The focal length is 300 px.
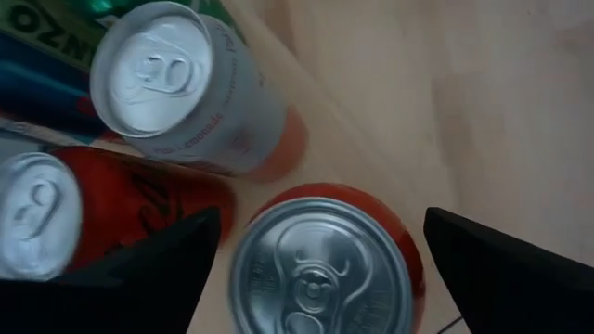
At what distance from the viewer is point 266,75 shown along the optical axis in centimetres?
23.7

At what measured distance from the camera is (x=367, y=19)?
26.8 cm

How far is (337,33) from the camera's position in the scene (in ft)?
0.899

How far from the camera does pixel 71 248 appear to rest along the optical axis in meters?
0.109

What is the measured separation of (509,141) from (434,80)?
73mm

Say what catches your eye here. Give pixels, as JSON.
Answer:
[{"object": "orange can", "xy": [319, 269]}]

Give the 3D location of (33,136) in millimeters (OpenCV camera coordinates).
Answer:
(-145, -18, 163)

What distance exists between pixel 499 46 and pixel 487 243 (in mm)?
226

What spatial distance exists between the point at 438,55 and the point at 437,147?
0.258 feet

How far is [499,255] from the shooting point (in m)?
0.073

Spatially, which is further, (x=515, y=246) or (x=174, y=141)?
(x=174, y=141)

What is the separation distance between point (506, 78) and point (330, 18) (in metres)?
0.156

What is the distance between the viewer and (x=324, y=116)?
22.0 cm

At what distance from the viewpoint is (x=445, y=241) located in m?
0.094

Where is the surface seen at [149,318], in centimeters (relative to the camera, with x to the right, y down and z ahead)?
(-3.3, 3.3, 6.5)

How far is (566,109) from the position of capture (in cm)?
21.8

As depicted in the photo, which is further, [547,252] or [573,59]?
[573,59]

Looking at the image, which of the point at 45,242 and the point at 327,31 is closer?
the point at 45,242
